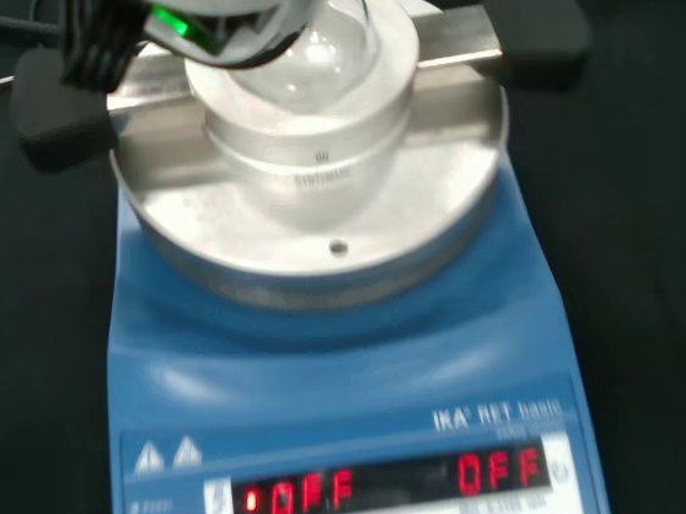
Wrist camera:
### Give me the range from the camera to point x=679, y=135. Answer in centimetres. Spell it out.
Thirty-eight centimetres.

### i need the depth for point x=471, y=351
Answer in centimetres. Spell it out.
Twenty-seven centimetres.

### What's the depth to point x=428, y=321 in centimetres? Spell it out.
Twenty-seven centimetres.

